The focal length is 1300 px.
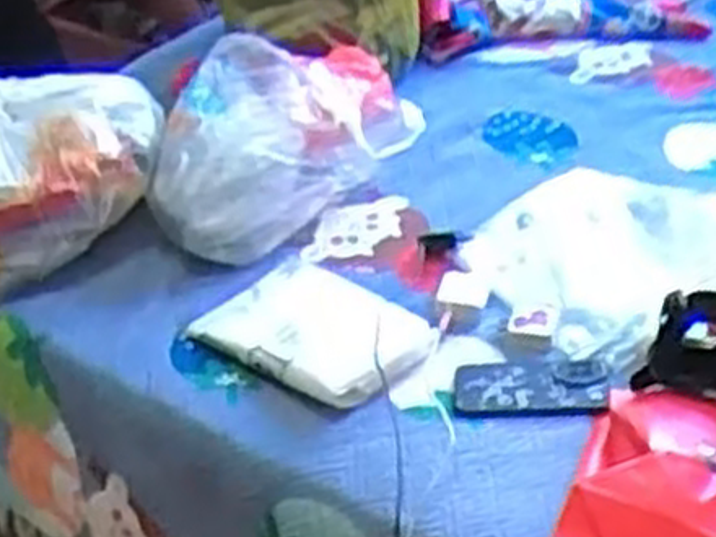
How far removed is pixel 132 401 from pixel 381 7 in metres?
0.711

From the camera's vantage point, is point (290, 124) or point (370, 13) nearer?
point (290, 124)

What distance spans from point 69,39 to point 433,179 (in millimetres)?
963

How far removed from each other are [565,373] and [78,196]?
0.560 meters

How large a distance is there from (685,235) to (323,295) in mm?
448

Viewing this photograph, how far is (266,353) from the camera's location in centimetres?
139.9

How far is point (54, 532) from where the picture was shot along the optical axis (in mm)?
1582

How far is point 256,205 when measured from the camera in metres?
1.556

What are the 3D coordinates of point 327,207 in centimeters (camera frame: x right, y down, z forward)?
(-3.7, -7.6, 163.0)

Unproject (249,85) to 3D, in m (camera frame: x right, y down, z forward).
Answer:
(-0.128, -0.219, 1.577)

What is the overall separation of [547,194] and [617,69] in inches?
19.36

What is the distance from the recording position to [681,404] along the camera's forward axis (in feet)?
4.163

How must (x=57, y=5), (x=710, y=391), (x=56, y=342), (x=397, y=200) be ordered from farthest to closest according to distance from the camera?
(x=57, y=5) → (x=397, y=200) → (x=56, y=342) → (x=710, y=391)

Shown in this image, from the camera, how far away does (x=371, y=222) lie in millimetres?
1664

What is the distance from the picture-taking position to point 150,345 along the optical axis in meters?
1.415

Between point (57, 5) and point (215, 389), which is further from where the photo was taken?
point (57, 5)

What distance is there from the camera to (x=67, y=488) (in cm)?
151.6

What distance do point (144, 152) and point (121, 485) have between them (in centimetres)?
38.4

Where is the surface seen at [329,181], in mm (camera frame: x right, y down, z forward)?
(-35, -107, 1619)

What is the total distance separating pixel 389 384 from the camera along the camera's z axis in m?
1.377

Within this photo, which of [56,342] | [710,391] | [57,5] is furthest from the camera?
[57,5]

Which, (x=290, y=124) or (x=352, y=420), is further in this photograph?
(x=290, y=124)

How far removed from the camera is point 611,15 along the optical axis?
210.1 centimetres
